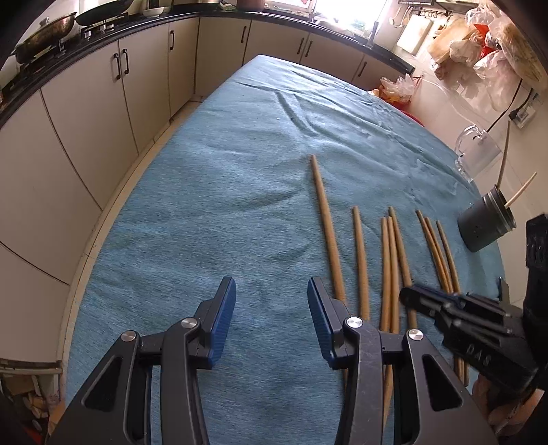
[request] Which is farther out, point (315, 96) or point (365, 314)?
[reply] point (315, 96)
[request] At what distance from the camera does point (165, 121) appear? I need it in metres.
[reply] 1.112 metres
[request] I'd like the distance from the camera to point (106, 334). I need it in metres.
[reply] 0.093 metres
